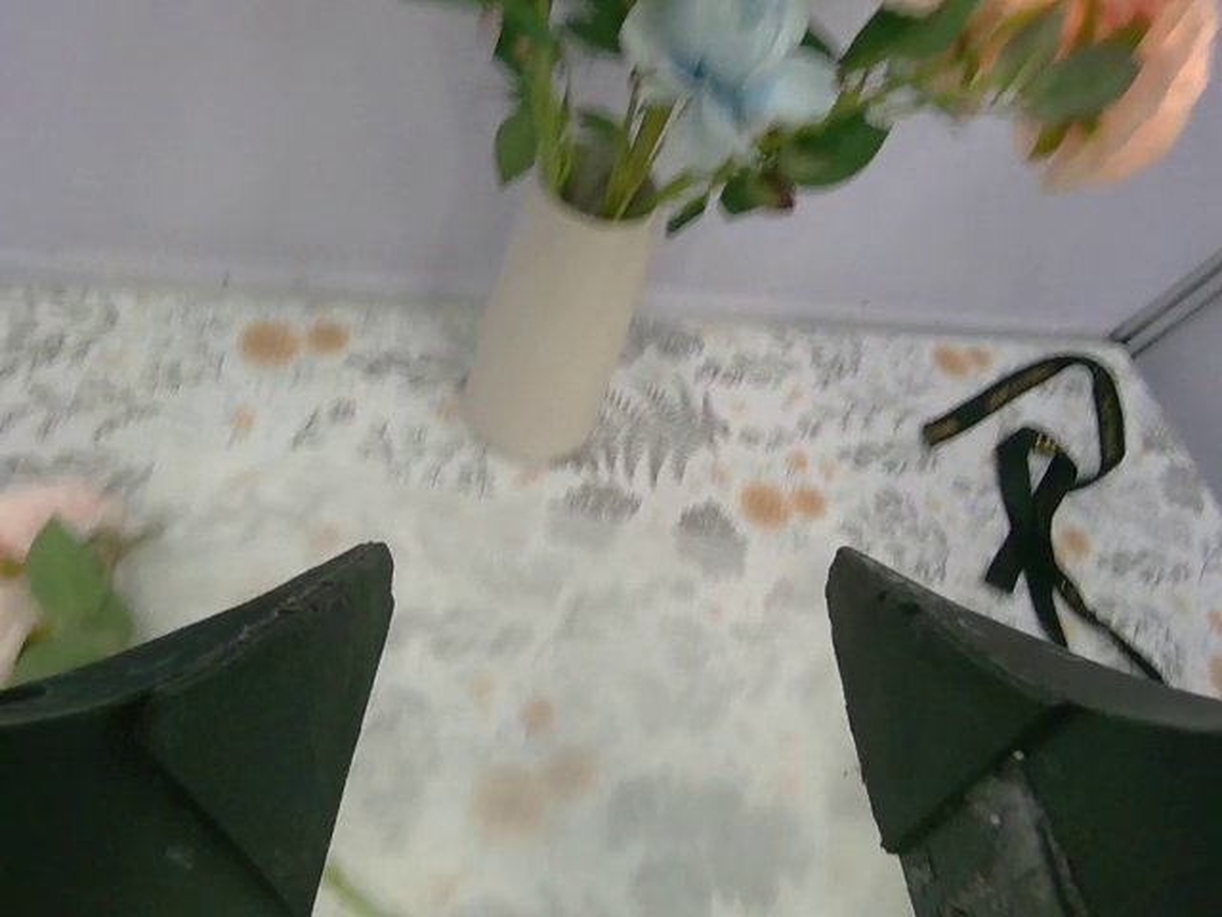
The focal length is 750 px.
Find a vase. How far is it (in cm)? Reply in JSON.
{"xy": [558, 316], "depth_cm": 41.9}
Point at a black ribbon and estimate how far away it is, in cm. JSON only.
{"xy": [1028, 554], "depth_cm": 62.1}
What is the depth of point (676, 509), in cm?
55.8
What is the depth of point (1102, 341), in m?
0.83
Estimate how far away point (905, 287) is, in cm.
71.1
